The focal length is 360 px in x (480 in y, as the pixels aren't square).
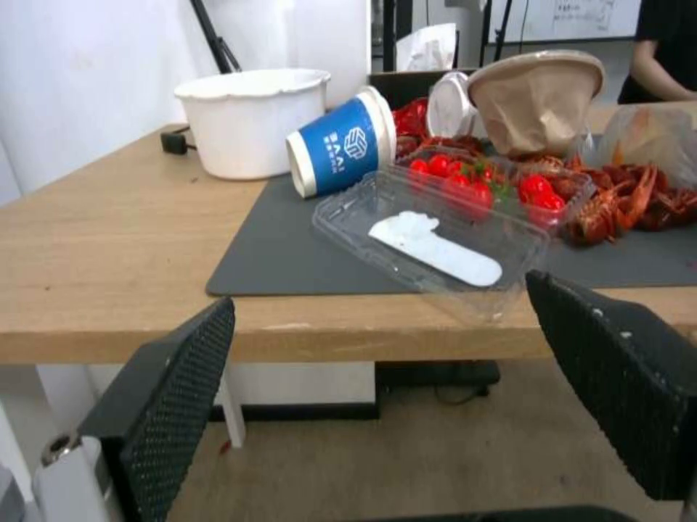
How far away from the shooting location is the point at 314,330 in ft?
0.761

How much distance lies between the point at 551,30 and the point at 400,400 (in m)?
2.181

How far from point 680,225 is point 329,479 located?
88.2 cm

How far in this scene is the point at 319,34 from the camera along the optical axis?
717 millimetres

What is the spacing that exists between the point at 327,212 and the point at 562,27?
8.666ft

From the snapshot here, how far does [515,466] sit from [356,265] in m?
0.931

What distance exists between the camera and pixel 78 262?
0.317 meters

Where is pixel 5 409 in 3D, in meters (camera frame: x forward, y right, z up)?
(0.375, -0.373, -0.116)

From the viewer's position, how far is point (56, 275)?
29.9 cm

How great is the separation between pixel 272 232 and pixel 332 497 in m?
0.763

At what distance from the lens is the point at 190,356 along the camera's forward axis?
8.9cm

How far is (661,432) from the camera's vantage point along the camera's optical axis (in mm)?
70

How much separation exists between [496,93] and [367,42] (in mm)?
421

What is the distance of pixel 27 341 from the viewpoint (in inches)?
9.51

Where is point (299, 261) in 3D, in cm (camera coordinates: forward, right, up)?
(29.7, -4.3, 0.3)

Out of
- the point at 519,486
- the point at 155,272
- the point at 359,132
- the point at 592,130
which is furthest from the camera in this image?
the point at 519,486

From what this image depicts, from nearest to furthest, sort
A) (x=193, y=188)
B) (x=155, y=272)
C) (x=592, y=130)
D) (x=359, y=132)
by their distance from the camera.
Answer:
(x=155, y=272) → (x=359, y=132) → (x=193, y=188) → (x=592, y=130)

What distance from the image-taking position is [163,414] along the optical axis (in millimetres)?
77

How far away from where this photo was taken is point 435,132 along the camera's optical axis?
1.712 ft

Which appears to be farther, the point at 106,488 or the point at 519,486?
the point at 519,486

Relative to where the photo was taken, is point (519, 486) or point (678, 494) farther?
point (519, 486)

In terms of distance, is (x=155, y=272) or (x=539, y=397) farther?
(x=539, y=397)

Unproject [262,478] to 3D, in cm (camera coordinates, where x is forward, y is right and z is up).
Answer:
(98.2, -24.6, -44.4)
